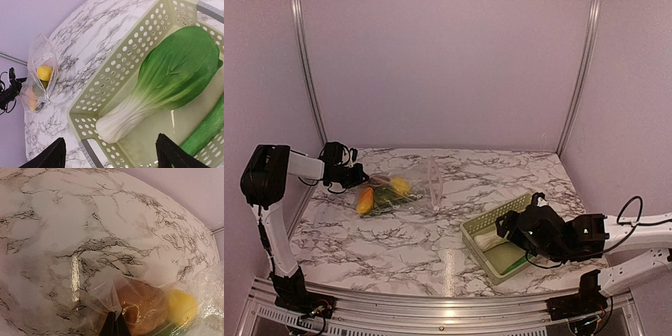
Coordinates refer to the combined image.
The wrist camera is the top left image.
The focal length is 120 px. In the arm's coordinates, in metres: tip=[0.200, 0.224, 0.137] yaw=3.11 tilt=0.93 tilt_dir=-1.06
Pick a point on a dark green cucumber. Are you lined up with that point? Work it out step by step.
Dark green cucumber: pixel (206, 129)
Going straight down, the gripper lands at: (151, 129)
Gap right in the picture ≈ 0.094 m
Gap up in the picture ≈ -0.006 m
Picture right, in the arm's axes = (cos(yaw), sin(yaw)) = (cos(3.11), sin(3.11)) = (-1.000, 0.032)
Picture up, in the arm's axes = (-sin(yaw), cos(yaw)) = (-0.032, -1.000)
Move = gap right × picture right + gap up × picture up = 0.094 × (-1.000, 0.032) + (-0.006) × (-0.032, -1.000) = (-0.094, 0.009) m
Target = tip + move = (0.200, 0.224) + (-0.094, 0.009) = (0.106, 0.233) m
Length of the move = √((-0.094)² + 0.009²) = 0.094 m
Lined up (within 0.02 m)? 0.094 ≥ 0.02, so no
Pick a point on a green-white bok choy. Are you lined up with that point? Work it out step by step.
Green-white bok choy: pixel (168, 80)
Going straight down, the gripper lands at: (151, 129)
Gap right in the picture ≈ 0.045 m
Gap up in the picture ≈ 0.065 m
Picture right, in the arm's axes = (cos(yaw), sin(yaw)) = (cos(3.11), sin(3.11)) = (-1.000, 0.032)
Picture up, in the arm's axes = (-sin(yaw), cos(yaw)) = (-0.032, -1.000)
Move = gap right × picture right + gap up × picture up = 0.045 × (-1.000, 0.032) + 0.065 × (-0.032, -1.000) = (-0.047, -0.064) m
Target = tip + move = (0.200, 0.224) + (-0.047, -0.064) = (0.153, 0.160) m
Length of the move = √((-0.047)² + (-0.064)²) = 0.079 m
Lined up (within 0.02 m)? 0.079 ≥ 0.02, so no
